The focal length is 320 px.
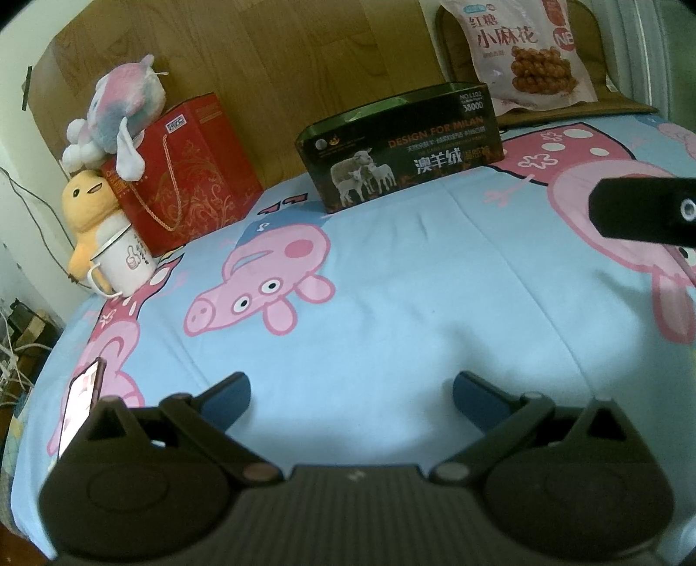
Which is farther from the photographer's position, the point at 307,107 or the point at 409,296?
the point at 307,107

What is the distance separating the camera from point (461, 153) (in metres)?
0.290

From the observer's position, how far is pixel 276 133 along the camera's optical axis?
474 mm

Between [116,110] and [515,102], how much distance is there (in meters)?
0.581

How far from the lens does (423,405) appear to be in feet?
0.484

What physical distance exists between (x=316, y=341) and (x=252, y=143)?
1.399 feet

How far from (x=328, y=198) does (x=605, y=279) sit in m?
0.259

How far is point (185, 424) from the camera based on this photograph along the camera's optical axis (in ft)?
0.235

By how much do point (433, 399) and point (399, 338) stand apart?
45mm

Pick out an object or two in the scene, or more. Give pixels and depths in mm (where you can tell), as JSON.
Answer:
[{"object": "lit screen", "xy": [82, 400]}, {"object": "light blue cartoon-pig bedsheet", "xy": [391, 304], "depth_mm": 203}, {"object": "bag", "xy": [522, 47], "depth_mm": 320}, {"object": "white enamel mug", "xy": [124, 261], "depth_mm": 379}, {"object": "fuzzy pink-and-blue plush toy", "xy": [117, 113], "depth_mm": 297}, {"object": "gold cord handle", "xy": [177, 190]}]

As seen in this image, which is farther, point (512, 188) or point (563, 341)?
point (512, 188)

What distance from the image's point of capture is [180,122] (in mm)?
338

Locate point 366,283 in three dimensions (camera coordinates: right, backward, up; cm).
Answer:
(0.6, -22.7, 1.2)

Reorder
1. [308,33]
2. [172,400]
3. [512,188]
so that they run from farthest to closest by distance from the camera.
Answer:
[308,33] → [512,188] → [172,400]

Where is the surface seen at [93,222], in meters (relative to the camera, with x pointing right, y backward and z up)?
(-0.429, -0.386, 0.126)

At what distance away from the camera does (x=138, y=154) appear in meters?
0.333

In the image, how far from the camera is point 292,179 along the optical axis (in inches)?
19.52

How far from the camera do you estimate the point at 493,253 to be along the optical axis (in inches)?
8.02
